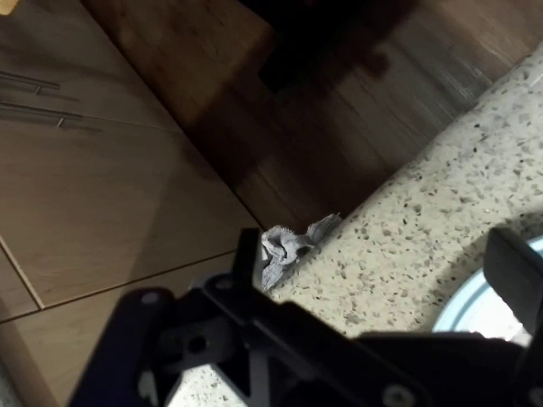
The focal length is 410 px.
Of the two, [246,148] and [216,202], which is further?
[246,148]

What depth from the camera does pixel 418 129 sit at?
39.98 inches

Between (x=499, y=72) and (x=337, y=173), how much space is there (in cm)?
45.1

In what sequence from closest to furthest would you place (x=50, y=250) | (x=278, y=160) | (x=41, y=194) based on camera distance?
(x=50, y=250) → (x=41, y=194) → (x=278, y=160)

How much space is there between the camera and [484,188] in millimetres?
208

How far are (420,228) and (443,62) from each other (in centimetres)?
90.7

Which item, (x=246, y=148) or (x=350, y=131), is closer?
(x=350, y=131)

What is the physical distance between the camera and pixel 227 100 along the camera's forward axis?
1243 millimetres

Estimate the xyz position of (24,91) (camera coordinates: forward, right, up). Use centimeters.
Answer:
(81.7, -46.5, 21.2)

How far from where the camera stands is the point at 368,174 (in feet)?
3.521

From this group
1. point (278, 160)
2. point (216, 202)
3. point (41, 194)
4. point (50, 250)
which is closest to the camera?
point (50, 250)

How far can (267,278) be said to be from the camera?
357 mm

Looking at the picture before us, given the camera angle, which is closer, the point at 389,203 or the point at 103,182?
the point at 389,203

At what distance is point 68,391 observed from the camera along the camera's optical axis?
18.83 inches

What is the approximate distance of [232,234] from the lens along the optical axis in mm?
983

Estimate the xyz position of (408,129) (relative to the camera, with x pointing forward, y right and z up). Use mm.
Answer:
(1028, 346, 187)

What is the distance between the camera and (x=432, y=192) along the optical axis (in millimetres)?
219

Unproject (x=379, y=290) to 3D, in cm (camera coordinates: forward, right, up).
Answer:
(23.5, 6.2, -5.0)

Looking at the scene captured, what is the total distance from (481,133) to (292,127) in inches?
38.26

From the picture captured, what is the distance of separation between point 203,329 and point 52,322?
1.614 feet

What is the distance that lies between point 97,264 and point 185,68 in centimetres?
83.1

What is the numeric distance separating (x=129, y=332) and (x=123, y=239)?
25.88 inches

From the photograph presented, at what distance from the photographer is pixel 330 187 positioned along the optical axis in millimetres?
1118
